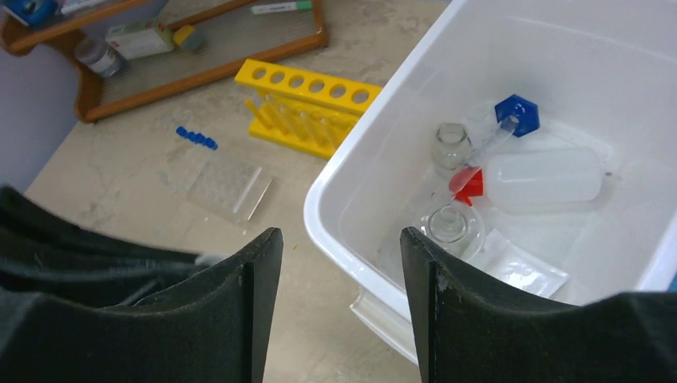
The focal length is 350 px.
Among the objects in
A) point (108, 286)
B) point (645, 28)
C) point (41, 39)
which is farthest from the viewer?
point (41, 39)

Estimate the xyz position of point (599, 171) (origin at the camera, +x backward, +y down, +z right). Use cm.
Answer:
(-35.2, -2.5, 26.3)

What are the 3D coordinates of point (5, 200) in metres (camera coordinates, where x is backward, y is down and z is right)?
(-0.174, 0.002, -0.174)

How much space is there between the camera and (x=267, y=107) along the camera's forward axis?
0.471 meters

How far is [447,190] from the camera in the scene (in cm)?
39.7

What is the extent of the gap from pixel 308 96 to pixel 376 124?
169 mm

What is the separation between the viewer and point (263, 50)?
0.623 metres

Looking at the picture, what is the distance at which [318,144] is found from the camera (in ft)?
1.617

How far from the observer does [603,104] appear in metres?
0.370

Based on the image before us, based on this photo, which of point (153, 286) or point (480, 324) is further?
point (153, 286)

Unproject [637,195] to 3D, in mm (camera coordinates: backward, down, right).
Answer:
(-379, 0, 326)

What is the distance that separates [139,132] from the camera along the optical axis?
2.057 feet

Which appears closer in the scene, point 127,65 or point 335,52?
point 335,52

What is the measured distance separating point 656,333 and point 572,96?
441 millimetres

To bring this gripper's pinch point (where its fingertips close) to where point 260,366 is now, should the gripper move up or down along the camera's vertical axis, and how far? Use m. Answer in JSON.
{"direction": "down", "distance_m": 0.039}

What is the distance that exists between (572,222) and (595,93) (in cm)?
14.1

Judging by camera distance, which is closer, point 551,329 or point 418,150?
point 551,329

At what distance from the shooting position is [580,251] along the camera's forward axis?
1.214ft

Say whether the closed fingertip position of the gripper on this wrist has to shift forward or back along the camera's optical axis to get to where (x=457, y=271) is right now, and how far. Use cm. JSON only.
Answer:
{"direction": "back", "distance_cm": 5.7}

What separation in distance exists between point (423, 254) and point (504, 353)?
0.174 ft

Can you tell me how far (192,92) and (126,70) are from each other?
0.640 ft

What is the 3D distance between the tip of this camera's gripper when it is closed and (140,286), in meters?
0.142

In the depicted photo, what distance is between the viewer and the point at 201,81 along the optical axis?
608 mm

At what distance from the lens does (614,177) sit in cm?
39.1

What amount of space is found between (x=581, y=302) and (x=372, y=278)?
0.257m

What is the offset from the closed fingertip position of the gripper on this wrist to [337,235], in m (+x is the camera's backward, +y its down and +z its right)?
(-0.148, 0.018, -0.005)

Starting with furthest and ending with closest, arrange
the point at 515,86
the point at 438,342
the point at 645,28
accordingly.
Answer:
the point at 515,86, the point at 645,28, the point at 438,342
